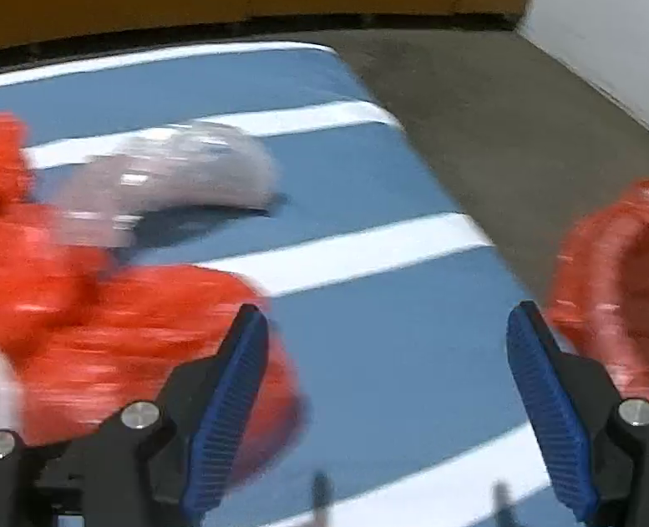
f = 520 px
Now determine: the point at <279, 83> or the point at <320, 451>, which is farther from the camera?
The point at <279, 83>.

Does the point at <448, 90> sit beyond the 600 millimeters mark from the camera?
Yes.

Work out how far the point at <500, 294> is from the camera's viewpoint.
Around 255 millimeters.

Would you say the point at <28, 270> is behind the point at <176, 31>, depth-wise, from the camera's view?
No.

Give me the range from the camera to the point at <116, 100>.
Around 354 millimeters.

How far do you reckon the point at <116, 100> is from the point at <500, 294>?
Around 302 millimeters.

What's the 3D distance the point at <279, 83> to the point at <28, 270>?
Around 268 millimeters.

